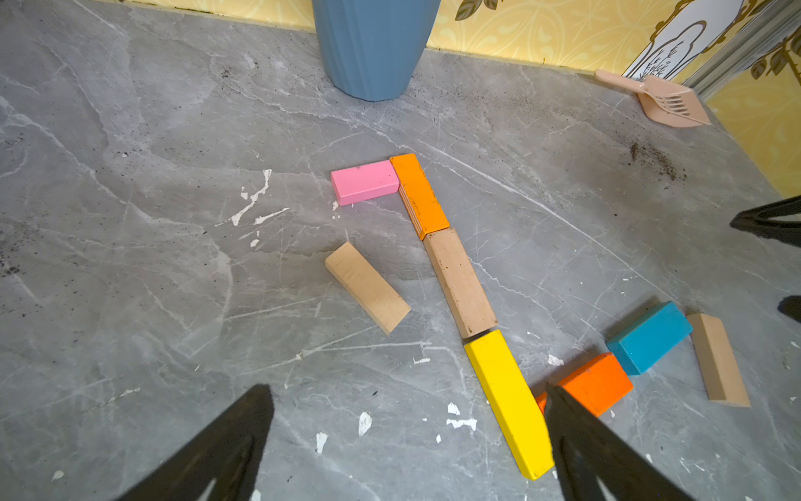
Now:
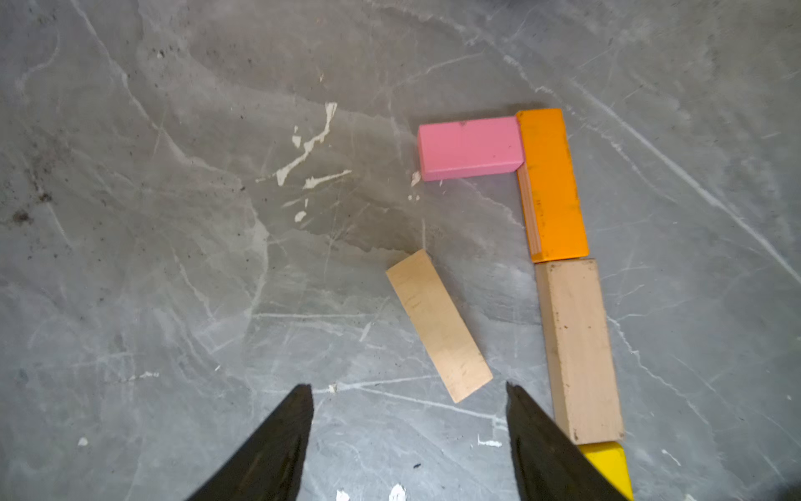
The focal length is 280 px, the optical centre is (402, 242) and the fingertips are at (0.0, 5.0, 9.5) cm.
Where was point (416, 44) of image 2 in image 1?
[320, 130]
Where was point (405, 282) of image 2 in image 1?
[339, 263]
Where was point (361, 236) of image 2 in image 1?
[303, 247]
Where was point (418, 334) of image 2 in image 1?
[356, 301]
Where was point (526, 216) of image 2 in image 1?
[409, 213]
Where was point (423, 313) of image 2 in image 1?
[356, 279]
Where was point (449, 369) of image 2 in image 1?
[381, 311]
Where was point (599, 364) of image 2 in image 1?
[471, 284]
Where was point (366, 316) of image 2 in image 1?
[316, 298]
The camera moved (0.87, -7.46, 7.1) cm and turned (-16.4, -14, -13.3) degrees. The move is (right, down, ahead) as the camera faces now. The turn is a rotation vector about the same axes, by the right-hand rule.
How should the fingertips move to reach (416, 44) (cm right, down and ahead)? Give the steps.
In image 1: (320, 130)
Lens distortion: small
With the camera's turn undone = (320, 130) rotated by (16.4, 14, 13.3) degrees = (424, 17)
Disparity in y = 17 − 44 = -27 px
Pixels from centre = 17 − 242 = -225 px
Depth = (focal length × move down − pixels from centre × move ahead) / disparity = (280 × (-7.46) − (-225) × 7.1) / (-27) = (-2088.8 − (-1597.5)) / (-27) = -491.3 / (-27) = 18.2 cm
Right of the camera ≈ 0.9 cm
Down from the camera ≈ -12.1 cm
From the fingertips = (right, down, depth) − fingertips = (0.9, -12.1, 18.2) − (0.0, 5.0, 9.5) = (0.9, -17.1, 8.7) cm
If I closed now, would that point be between the fingertips? no
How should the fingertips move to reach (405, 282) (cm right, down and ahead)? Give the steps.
In image 1: (339, 263)
Lens distortion: small
With the camera's turn undone = (339, 263) rotated by (16.4, 14, 13.3) degrees = (414, 175)
Disparity in y = 175 − 282 = -107 px
Pixels from centre = 175 − 242 = -67 px
Depth = (focal length × move down − pixels from centre × move ahead) / disparity = (280 × (-7.46) − (-67) × 7.1) / (-107) = (-2088.8 − (-475.7)) / (-107) = -1613.1 / (-107) = 15.1 cm
Right of the camera ≈ 0.1 cm
Down from the camera ≈ 2.0 cm
From the fingertips = (right, down, depth) − fingertips = (0.1, 2.0, 15.1) − (0.0, 5.0, 9.5) = (0.1, -3.0, 5.6) cm
If I closed now, would that point be between the fingertips? no
